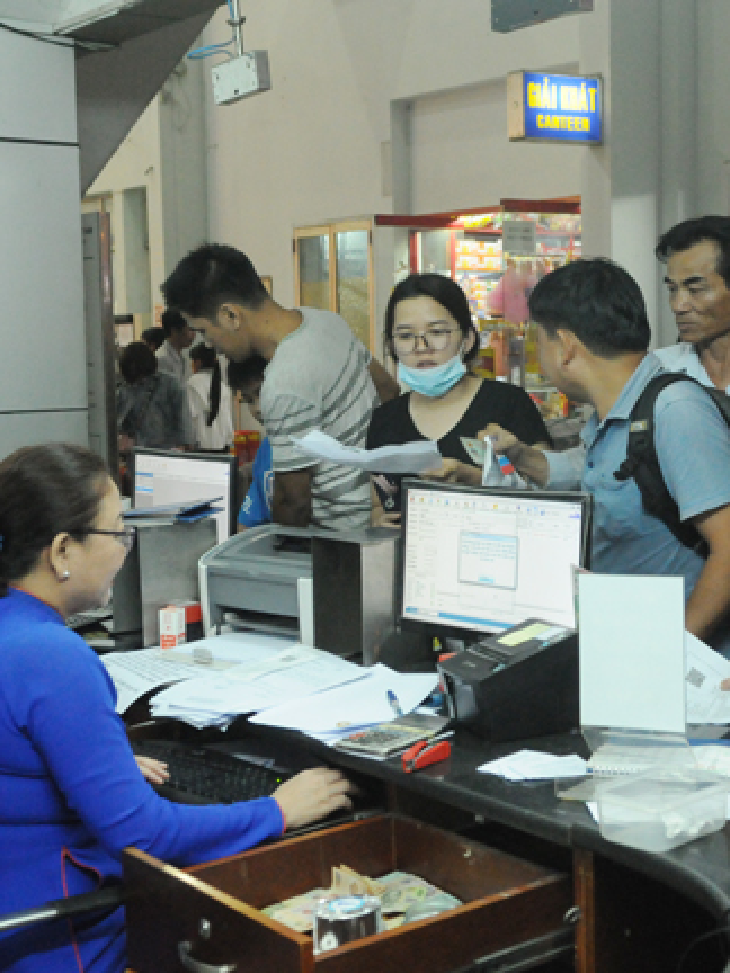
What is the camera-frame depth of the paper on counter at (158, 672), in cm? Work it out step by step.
Opposite edges: (116, 697), (211, 666)
Real span parallel to the image plane ≈ 21.5 cm
Apparent span = sqrt((211 - 116)^2 + (697 - 666)^2) = 100 px
Focal length ≈ 1270 px
Distance from the camera = focal length * real span / apparent span = 1270 * 21.5 / 100 = 273.1 cm
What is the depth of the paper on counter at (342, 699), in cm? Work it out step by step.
Opposite edges: (249, 720), (437, 676)
Real span parallel to the image plane ≈ 36.0 cm
Apparent span = sqrt((437 - 249)^2 + (720 - 676)^2) = 193 px
Distance from the camera = focal length * real span / apparent span = 1270 * 36.0 / 193 = 236.9 cm
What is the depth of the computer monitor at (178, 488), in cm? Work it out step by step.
Opposite edges: (133, 495), (234, 495)
Real span parallel to the image plane ≈ 29.4 cm
Apparent span = 234 - 133 = 101 px
Distance from the camera = focal length * real span / apparent span = 1270 * 29.4 / 101 = 369.7 cm
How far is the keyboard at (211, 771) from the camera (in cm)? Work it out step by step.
Opposite edges: (132, 746), (284, 780)
Real span parallel to the image plane ≈ 27.4 cm
Apparent span = sqrt((284 - 132)^2 + (780 - 746)^2) = 156 px
Distance from the camera = focal length * real span / apparent span = 1270 * 27.4 / 156 = 223.1 cm
